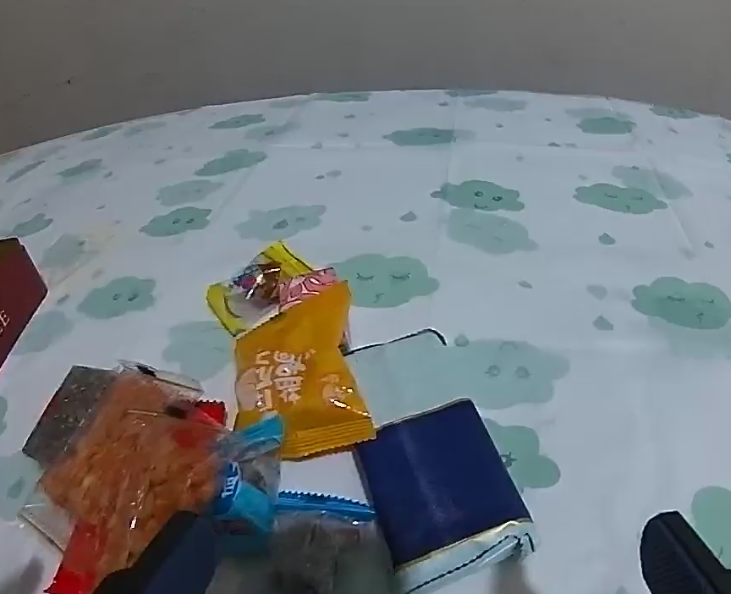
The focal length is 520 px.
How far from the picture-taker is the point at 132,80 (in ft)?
4.214

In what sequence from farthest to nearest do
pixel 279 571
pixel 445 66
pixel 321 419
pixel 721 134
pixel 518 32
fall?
pixel 445 66
pixel 518 32
pixel 721 134
pixel 321 419
pixel 279 571

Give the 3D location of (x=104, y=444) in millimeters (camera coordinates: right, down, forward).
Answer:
(-117, 61, 202)

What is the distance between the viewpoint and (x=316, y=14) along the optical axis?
3.663ft

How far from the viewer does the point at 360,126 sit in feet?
1.646

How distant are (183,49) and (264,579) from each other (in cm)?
136.4

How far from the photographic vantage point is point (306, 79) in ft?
4.006

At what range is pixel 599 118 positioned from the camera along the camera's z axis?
18.93 inches

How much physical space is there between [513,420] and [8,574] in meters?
0.264

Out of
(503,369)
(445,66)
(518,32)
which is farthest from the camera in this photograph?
(445,66)

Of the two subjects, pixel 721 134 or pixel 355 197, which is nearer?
pixel 355 197

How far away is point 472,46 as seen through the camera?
1.098 meters

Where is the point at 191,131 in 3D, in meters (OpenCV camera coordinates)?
(-0.207, -0.197, 0.571)

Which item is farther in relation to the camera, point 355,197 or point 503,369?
point 355,197

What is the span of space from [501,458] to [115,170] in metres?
0.514

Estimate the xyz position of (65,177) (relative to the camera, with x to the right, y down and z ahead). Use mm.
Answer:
(-368, -155, 551)

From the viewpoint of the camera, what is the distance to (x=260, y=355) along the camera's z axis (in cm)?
22.8

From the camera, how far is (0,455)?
0.245 meters

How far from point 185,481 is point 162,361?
0.122 metres

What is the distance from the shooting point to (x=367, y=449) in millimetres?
207

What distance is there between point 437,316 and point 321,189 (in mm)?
177

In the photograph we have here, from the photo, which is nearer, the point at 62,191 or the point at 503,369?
the point at 503,369

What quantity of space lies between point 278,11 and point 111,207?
2.971 ft
